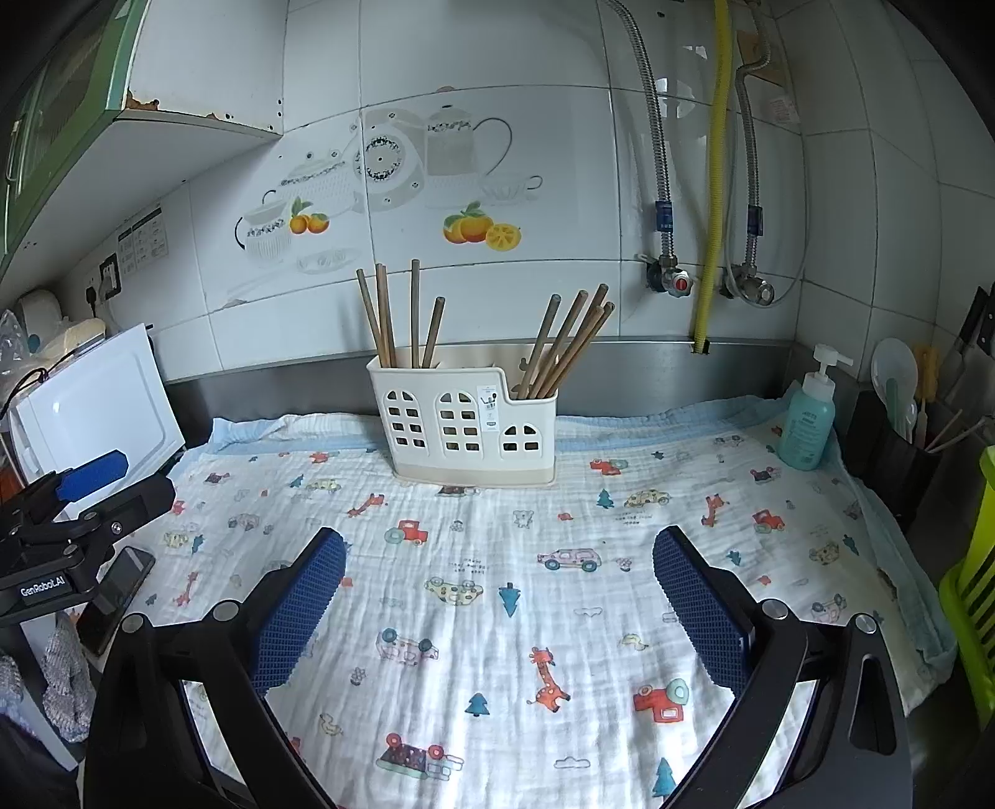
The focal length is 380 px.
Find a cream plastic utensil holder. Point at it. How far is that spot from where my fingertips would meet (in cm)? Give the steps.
Where the fingertips would meet: at (499, 529), depth ≈ 12.9 cm
Cream plastic utensil holder: at (454, 428), depth ≈ 39.2 cm
Forward = object depth - fingertip depth = 39.2 - 12.9 = 26.3 cm
Right of the fingertips ≈ -4.4 cm
Down from the fingertips ≈ -3.1 cm
Total distance = √(forward² + right² + down²) = √(26.3² + (-4.4)² + (-3.1)²) = 26.8 cm
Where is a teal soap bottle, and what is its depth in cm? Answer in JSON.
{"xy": [809, 411], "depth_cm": 35.5}
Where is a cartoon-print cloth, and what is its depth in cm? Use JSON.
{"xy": [499, 650], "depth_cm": 24.9}
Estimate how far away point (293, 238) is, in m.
0.446
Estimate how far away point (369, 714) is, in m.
0.200
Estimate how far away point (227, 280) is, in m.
0.471
